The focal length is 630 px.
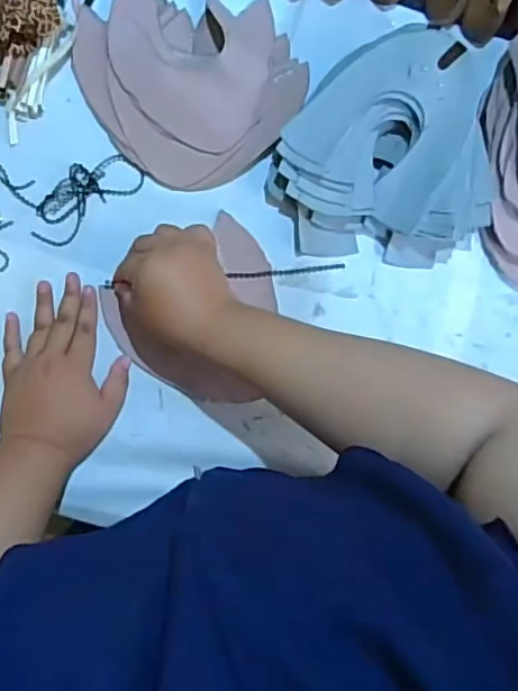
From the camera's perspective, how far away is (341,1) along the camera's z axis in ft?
2.093

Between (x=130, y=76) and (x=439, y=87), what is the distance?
0.295 meters

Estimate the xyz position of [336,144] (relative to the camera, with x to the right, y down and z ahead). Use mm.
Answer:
(71, -190, 584)

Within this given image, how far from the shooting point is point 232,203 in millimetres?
607

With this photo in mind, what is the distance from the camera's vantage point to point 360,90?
22.69 inches

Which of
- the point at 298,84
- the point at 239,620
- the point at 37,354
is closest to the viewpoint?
the point at 239,620

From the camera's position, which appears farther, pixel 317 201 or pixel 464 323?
pixel 464 323

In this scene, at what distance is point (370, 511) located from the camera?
348 millimetres

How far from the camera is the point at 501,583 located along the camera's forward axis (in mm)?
272

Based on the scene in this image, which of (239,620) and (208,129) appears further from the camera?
(208,129)

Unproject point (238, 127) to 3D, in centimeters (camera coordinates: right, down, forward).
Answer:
(-2.1, -21.7, 60.1)

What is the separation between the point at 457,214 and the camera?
606 mm

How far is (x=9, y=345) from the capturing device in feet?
1.842

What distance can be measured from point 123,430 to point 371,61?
1.356 feet

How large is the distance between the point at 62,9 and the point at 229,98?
0.632 ft

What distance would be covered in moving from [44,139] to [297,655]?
0.506 meters

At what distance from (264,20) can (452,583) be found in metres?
0.556

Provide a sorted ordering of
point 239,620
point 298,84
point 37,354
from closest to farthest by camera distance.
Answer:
point 239,620, point 37,354, point 298,84

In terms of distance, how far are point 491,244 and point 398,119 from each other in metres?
0.157

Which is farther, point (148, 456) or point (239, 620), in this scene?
point (148, 456)

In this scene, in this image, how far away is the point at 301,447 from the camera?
23.69 inches

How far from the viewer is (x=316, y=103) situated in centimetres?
58.5

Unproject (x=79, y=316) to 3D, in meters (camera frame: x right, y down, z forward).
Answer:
(-0.169, -0.029, 0.571)
